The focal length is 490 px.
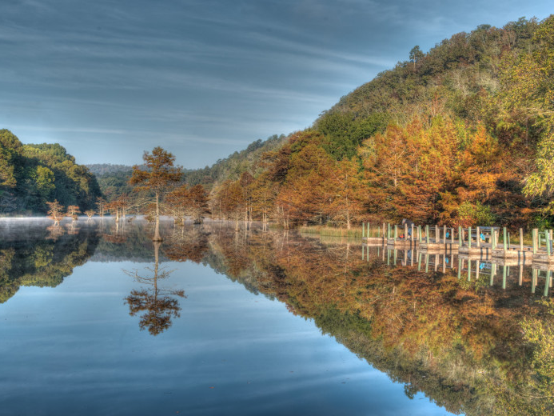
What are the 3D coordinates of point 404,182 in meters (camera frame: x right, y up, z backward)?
(10.16, 2.01, -39.21)

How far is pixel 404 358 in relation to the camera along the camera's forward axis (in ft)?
25.6

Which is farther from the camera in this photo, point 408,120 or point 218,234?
point 408,120

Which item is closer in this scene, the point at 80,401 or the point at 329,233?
the point at 80,401

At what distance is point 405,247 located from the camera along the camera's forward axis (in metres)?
33.7

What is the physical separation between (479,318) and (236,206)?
6933 centimetres

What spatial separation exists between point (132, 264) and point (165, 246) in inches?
412

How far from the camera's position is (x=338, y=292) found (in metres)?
14.0

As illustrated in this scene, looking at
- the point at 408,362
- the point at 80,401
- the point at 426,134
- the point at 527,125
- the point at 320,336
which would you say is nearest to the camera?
the point at 80,401

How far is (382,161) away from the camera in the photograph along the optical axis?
44873 mm

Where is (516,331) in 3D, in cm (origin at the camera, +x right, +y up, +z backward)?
(470, -242, -957)

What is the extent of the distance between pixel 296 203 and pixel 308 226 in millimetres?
4036

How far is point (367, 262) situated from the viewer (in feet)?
73.8

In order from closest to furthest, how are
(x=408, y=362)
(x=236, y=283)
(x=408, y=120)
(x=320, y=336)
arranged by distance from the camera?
(x=408, y=362) < (x=320, y=336) < (x=236, y=283) < (x=408, y=120)

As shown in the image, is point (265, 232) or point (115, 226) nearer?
point (265, 232)

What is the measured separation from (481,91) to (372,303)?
54.0m

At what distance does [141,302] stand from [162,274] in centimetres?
517

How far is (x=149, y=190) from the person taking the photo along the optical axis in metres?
38.4

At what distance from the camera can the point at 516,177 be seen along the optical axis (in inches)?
1314

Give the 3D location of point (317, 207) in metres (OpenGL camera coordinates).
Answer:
(4.44, 0.04, -53.56)

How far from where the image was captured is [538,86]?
23.9 m

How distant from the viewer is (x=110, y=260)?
22413 mm

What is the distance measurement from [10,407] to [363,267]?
1621 cm
